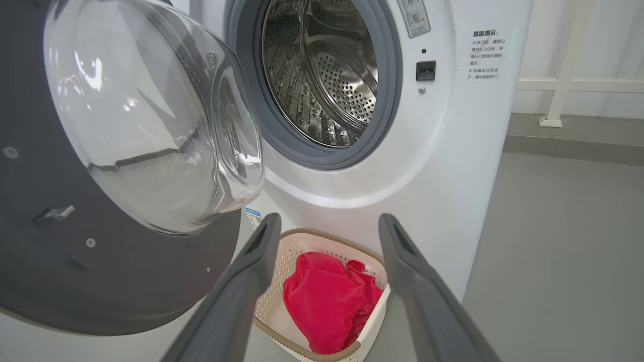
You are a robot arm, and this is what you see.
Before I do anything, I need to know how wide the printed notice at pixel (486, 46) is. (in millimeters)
Approx. 33 millimeters
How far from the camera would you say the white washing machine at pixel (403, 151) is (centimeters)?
Approx. 37.3 centimeters
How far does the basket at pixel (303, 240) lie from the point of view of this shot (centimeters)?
Approx. 59.8 centimeters
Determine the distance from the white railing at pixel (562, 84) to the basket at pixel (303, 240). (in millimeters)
Approx. 1092 millimeters
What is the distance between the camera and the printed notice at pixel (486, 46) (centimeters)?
Approx. 24.1 centimeters
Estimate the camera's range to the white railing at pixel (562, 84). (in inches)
Approx. 34.0 inches
